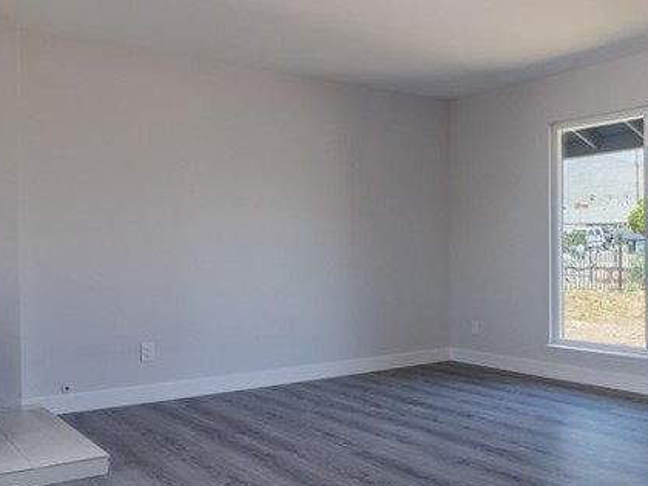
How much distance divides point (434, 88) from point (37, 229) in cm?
339

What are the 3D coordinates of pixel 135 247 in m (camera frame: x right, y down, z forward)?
(-1.28, 0.05, 5.70)

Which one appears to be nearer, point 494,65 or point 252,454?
point 252,454

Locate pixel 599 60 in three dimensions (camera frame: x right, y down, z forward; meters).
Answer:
(2.15, -1.43, 5.38)

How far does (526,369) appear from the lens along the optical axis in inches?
241

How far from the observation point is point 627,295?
5.33m

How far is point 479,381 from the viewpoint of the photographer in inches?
230

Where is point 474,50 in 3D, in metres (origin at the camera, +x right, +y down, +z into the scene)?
(1.13, -1.41, 5.26)

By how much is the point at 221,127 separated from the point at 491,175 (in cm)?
239

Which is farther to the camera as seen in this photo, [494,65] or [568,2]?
[494,65]

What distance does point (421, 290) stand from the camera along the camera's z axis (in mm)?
6962

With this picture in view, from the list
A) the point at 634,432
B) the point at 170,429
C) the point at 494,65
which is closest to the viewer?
the point at 634,432

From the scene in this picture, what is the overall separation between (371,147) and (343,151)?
0.30 meters

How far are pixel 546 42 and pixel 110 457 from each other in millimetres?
3789

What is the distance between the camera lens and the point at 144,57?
5.76 meters

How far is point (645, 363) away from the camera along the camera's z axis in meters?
5.02

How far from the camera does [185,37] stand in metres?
5.38

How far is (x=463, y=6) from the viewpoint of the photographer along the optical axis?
432 centimetres

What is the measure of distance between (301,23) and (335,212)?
2.01m

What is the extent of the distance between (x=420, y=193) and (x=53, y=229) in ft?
10.2

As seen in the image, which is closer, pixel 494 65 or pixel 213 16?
pixel 213 16

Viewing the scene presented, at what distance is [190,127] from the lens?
5.91m

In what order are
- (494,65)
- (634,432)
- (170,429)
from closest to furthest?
(634,432) → (170,429) → (494,65)
